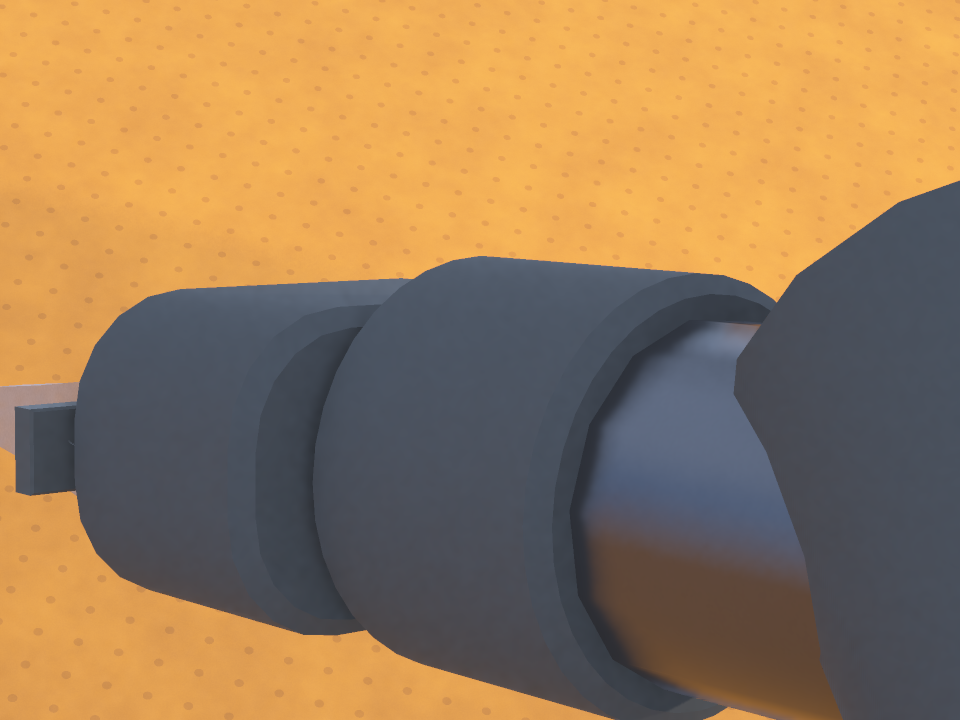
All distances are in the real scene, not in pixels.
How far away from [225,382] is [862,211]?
1662 millimetres

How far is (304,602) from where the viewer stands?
37.9 centimetres

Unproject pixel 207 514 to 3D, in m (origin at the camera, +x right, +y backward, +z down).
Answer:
(-0.044, -0.375, 0.025)

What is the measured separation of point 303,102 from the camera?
195.1 cm

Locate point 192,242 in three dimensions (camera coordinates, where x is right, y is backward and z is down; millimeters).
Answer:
(-225, -1816, -92)

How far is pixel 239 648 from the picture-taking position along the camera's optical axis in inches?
61.65

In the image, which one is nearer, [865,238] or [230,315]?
[865,238]

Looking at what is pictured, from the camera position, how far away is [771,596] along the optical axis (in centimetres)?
31.1

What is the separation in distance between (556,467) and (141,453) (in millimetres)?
86

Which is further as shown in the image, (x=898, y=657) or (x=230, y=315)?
(x=230, y=315)

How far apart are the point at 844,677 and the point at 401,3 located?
1.807 m

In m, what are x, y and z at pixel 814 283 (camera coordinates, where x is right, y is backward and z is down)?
(0.044, -0.307, -0.010)

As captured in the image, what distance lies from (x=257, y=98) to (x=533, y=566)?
1637 mm

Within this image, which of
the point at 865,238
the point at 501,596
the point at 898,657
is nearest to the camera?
the point at 898,657

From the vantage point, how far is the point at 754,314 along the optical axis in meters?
0.361

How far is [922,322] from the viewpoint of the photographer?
29.3cm

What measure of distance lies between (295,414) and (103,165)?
4.971 ft

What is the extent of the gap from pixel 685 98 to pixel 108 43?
1.654 feet

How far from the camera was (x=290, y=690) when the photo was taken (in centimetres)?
155.1

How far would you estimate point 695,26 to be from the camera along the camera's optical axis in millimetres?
2121

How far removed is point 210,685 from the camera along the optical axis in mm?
1542

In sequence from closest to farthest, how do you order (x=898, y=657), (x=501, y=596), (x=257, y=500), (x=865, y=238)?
(x=898, y=657)
(x=865, y=238)
(x=501, y=596)
(x=257, y=500)

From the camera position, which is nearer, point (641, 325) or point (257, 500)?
point (641, 325)
